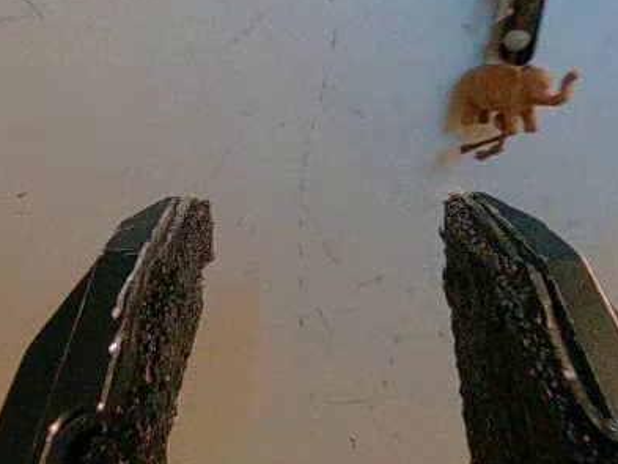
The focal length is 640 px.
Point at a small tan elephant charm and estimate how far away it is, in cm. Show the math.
Pixel: (496, 93)
Edge pixels: (491, 65), (532, 132)
Size in pixels = sqrt((532 - 491)^2 + (132 - 65)^2) = 79 px
Actual size ≈ 2.0 cm
Distance = focal length * actual size / size in pixels = 640 * 2.0 / 79 = 16.2 cm
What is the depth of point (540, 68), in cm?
15.8
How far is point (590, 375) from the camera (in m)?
0.07
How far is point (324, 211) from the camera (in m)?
0.18
